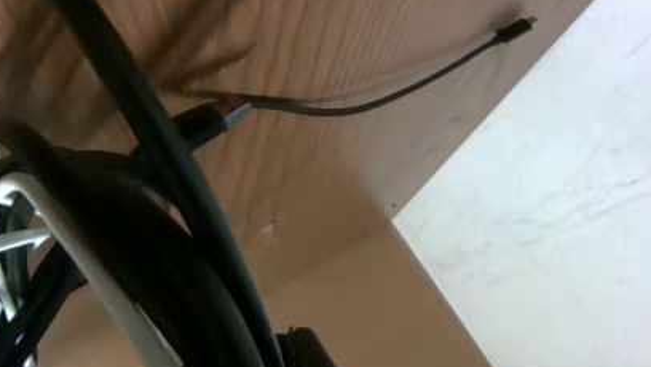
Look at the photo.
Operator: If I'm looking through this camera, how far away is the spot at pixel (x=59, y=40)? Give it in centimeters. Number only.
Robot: 14.0
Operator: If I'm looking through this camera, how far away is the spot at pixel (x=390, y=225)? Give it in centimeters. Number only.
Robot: 108.1
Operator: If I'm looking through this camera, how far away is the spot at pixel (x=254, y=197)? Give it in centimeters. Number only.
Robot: 39.6
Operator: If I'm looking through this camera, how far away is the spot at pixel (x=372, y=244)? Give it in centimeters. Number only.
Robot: 105.5
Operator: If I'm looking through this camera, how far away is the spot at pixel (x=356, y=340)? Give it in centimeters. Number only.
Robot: 100.0
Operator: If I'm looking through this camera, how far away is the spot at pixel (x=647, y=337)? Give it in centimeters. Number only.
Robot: 62.8
